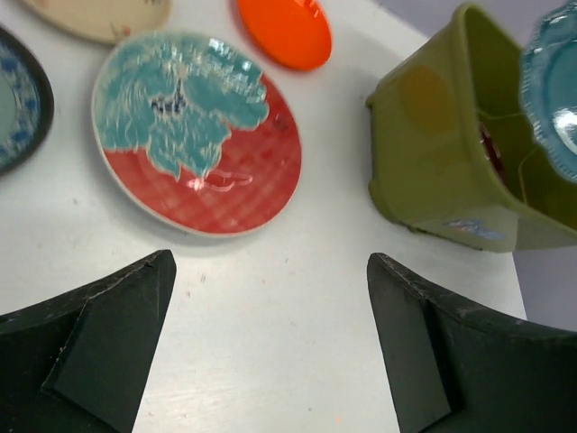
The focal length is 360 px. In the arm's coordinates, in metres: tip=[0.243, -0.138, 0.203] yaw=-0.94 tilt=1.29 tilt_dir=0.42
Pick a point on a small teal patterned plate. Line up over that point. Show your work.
Small teal patterned plate: pixel (550, 56)
Where the gripper would land: (142, 299)
Offset right in the image ≈ 0.275 m
Offset up in the image ≈ 0.221 m
Image right, in the arm's axes = (cos(yaw), sin(yaw)) = (cos(-0.94), sin(-0.94)) = (0.590, -0.808)
Image up, in the arm's axes = (-sin(yaw), cos(yaw)) = (0.808, 0.590)
Move = offset right · image right + offset up · image up = 0.275 · (0.590, -0.808) + 0.221 · (0.808, 0.590) = (0.341, -0.092) m
Target = tip + move = (0.243, -0.138) + (0.341, -0.092) = (0.584, -0.230) m
Length of the move = √(0.341² + (-0.092)²) = 0.353 m
Already lined up (within 0.02 m)? 0.353 ≥ 0.02, so no
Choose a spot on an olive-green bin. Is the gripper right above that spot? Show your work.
Olive-green bin: pixel (437, 185)
Where the gripper would land: (142, 299)
Offset right in the image ≈ 0.280 m
Offset up in the image ≈ 0.138 m
Image right, in the arm's axes = (cos(yaw), sin(yaw)) = (cos(-0.94), sin(-0.94)) = (0.590, -0.808)
Image up, in the arm's axes = (-sin(yaw), cos(yaw)) = (0.808, 0.590)
Move = offset right · image right + offset up · image up = 0.280 · (0.590, -0.808) + 0.138 · (0.808, 0.590) = (0.277, -0.145) m
Target = tip + move = (0.243, -0.138) + (0.277, -0.145) = (0.520, -0.283) m
Length of the move = √(0.277² + (-0.145)²) = 0.313 m
Lined up (within 0.02 m)? 0.313 ≥ 0.02, so no
